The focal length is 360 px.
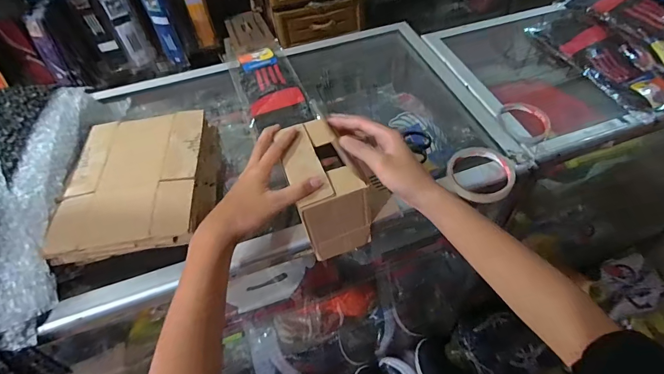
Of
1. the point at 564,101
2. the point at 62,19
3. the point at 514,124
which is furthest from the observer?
the point at 62,19

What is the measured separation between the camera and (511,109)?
0.582m

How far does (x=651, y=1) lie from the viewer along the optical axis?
588 millimetres

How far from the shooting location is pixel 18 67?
1.673 m

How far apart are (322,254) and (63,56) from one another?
1780mm

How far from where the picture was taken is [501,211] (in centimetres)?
59.9

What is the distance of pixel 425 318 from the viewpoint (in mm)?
1077

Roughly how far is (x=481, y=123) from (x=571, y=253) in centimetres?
87.0

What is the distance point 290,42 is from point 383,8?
1.930 ft

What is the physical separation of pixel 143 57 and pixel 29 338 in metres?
1.698

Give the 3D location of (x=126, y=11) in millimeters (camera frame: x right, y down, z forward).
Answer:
(-927, -797, 1650)

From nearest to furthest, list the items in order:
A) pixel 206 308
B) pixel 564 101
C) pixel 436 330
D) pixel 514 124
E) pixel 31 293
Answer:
pixel 206 308, pixel 31 293, pixel 514 124, pixel 564 101, pixel 436 330

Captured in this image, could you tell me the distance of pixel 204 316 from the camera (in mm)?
346

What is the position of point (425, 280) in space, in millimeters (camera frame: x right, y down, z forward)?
(288, 283, 1088)

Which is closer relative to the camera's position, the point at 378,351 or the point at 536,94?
the point at 536,94

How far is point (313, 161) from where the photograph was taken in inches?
16.80

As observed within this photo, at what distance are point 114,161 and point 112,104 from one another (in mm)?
220

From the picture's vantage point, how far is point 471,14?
1.983 metres

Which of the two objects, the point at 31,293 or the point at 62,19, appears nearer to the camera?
the point at 31,293

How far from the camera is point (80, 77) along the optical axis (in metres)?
1.699

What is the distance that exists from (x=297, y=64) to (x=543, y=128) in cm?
54.6

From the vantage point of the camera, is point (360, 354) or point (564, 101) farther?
point (360, 354)

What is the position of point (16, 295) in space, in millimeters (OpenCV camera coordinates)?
(-334, 114, 412)
